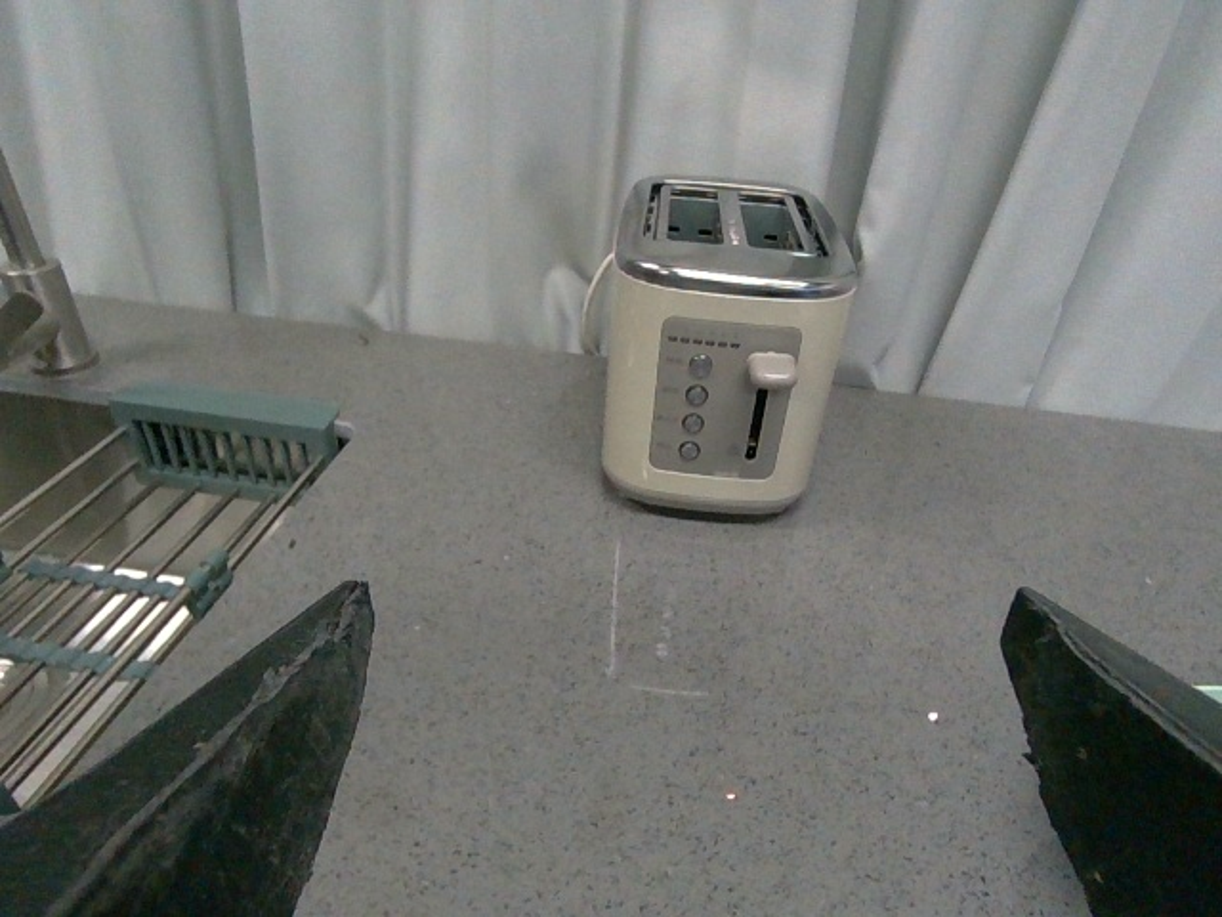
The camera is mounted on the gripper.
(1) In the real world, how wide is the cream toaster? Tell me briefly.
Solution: It measures about 14.2 cm.
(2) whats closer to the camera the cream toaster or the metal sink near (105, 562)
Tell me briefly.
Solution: The cream toaster, it seems.
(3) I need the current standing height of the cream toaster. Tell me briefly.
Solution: I'd say 18.5 cm.
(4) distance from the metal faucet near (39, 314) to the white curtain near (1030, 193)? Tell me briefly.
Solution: I get 81.5 cm.
